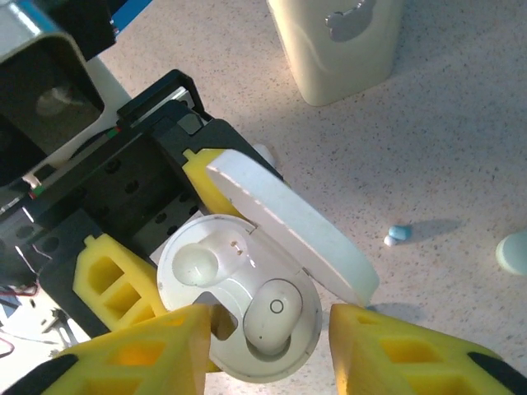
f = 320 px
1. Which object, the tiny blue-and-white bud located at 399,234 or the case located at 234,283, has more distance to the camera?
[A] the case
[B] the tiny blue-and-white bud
[B] the tiny blue-and-white bud
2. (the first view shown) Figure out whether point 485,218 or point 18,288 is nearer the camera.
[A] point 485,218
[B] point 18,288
[A] point 485,218
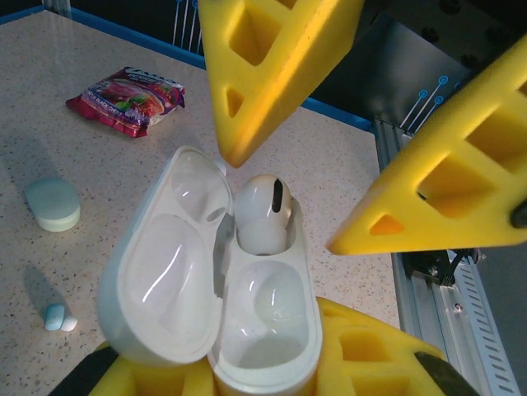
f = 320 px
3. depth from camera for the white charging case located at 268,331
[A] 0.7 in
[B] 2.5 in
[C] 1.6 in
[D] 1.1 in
[B] 2.5 in
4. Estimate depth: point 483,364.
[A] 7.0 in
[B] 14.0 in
[B] 14.0 in
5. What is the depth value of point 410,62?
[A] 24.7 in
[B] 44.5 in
[A] 24.7 in
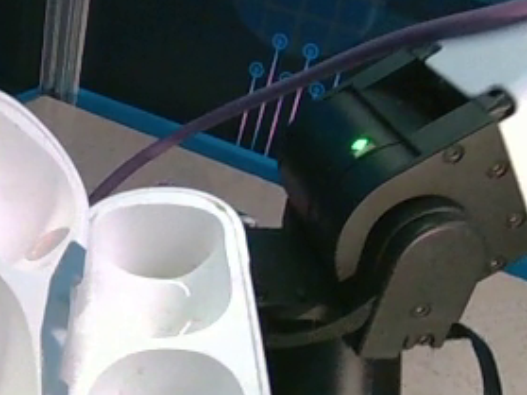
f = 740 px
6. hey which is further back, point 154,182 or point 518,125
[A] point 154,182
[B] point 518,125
[A] point 154,182
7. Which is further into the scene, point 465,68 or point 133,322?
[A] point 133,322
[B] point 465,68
[B] point 465,68
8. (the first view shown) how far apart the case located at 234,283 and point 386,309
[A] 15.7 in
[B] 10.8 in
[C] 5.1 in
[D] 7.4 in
[B] 10.8 in
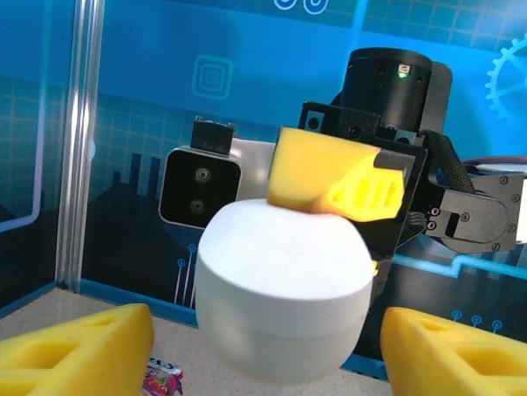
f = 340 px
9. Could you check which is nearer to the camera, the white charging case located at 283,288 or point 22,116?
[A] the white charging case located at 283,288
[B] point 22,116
[A] the white charging case located at 283,288
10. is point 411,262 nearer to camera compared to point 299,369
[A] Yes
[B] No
[B] No
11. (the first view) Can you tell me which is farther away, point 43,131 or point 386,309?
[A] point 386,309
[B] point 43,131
[A] point 386,309
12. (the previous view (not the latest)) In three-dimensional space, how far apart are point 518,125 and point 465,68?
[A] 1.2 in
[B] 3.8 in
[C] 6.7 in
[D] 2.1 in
[A] 1.2 in
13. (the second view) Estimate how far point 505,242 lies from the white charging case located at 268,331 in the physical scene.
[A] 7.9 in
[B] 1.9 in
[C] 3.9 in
[B] 1.9 in
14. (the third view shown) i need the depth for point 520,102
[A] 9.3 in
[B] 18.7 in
[A] 9.3 in
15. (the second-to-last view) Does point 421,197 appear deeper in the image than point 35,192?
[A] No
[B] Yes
[B] Yes
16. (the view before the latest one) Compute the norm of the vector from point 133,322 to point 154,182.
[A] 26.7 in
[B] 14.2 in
[A] 26.7 in
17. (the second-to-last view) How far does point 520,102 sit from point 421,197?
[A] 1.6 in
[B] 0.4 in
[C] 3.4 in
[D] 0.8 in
[A] 1.6 in
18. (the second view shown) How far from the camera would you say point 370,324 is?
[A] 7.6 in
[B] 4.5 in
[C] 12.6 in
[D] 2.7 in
[D] 2.7 in
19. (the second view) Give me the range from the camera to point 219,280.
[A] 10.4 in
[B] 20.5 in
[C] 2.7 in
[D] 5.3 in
[C] 2.7 in
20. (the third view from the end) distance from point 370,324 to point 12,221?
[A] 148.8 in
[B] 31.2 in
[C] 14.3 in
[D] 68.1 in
[C] 14.3 in
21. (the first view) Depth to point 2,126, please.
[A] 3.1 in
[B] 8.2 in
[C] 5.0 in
[A] 3.1 in
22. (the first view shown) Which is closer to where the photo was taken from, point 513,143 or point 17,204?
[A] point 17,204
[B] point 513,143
[A] point 17,204
